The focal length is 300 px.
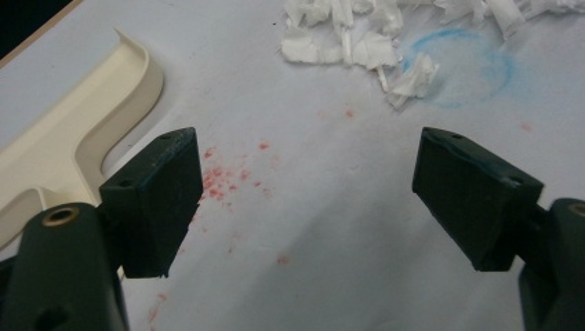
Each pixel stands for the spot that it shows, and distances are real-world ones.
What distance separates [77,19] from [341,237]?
36.1 centimetres

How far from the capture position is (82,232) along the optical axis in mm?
64

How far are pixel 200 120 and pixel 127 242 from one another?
11.4 cm

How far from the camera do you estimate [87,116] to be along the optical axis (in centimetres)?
21.4

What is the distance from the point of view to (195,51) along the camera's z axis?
0.701ft

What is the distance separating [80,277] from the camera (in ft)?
0.173

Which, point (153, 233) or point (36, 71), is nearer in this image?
point (153, 233)

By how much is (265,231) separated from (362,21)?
0.130 m

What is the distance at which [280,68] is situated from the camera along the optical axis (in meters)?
0.177

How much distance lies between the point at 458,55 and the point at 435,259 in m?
0.098

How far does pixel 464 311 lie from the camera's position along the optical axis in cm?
9.5

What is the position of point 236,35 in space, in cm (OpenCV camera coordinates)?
(-3.9, -9.0, 20.6)

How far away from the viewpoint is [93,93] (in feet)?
0.741

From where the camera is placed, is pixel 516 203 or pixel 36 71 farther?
pixel 36 71

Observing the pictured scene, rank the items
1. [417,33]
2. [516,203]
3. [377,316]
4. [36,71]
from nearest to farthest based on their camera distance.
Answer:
[516,203] → [377,316] → [417,33] → [36,71]

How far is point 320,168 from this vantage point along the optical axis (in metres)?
0.136

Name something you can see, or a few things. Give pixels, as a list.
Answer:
- dustpan handle [75,138]
- faint blue ring [461,71]

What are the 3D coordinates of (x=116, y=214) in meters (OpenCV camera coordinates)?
(-0.042, 0.012, 0.071)
